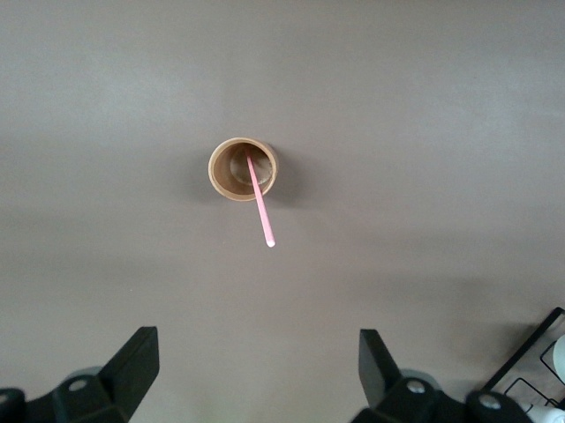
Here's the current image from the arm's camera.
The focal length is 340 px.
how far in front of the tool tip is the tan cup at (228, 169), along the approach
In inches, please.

~14.1 inches

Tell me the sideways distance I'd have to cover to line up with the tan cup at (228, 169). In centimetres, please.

7.0 centimetres to the left

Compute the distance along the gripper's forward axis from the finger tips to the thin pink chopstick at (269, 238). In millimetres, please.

~189 millimetres

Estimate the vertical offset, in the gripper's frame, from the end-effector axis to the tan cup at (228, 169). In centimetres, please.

8.3 centimetres up

